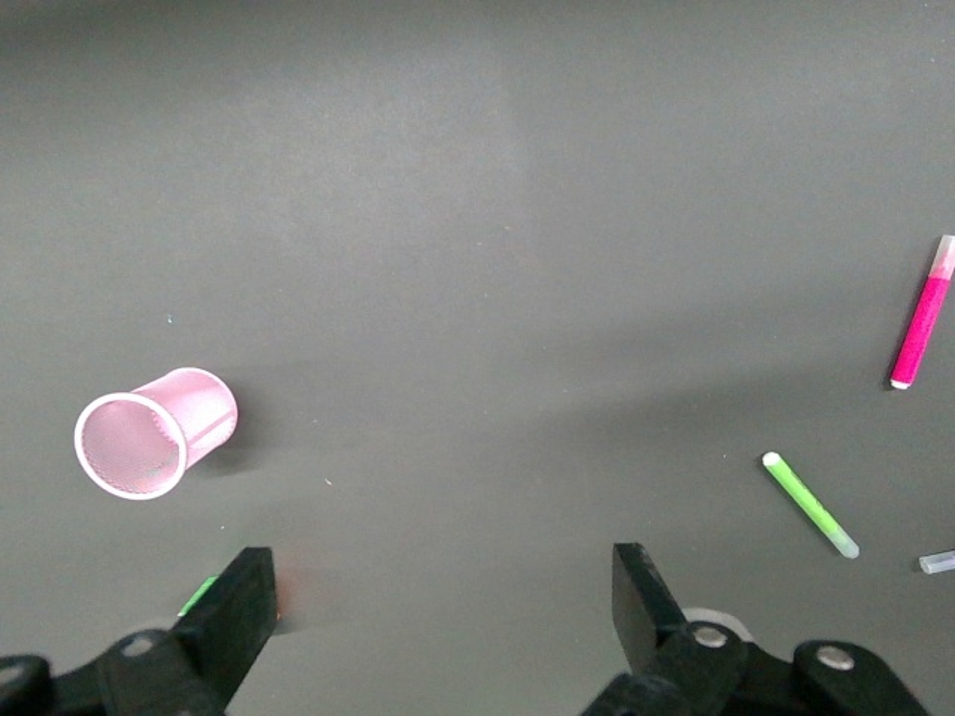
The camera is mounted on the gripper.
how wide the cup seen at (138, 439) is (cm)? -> 8.2 cm
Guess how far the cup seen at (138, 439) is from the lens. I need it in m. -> 0.505 m
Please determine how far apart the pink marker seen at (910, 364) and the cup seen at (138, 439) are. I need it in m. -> 0.672 m
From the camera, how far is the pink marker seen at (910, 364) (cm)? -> 48.9 cm
